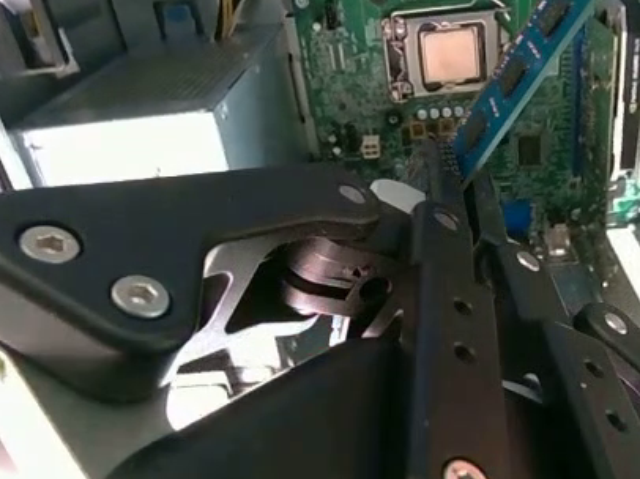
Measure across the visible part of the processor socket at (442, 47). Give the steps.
Real size ≈ 4.5 cm
Edges: (441, 13), (444, 91)
Size in pixels = √((444 - 441)² + (91 - 13)²) = 78 px
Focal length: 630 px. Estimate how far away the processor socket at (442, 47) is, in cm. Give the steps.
Distance = focal length × real size / size in pixels = 630 × 4.5 / 78 = 36.3 cm
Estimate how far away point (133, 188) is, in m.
0.090
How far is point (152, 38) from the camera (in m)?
0.375
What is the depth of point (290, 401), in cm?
7.6
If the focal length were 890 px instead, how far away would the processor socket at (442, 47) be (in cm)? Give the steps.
Distance = focal length × real size / size in pixels = 890 × 4.5 / 78 = 51.3 cm
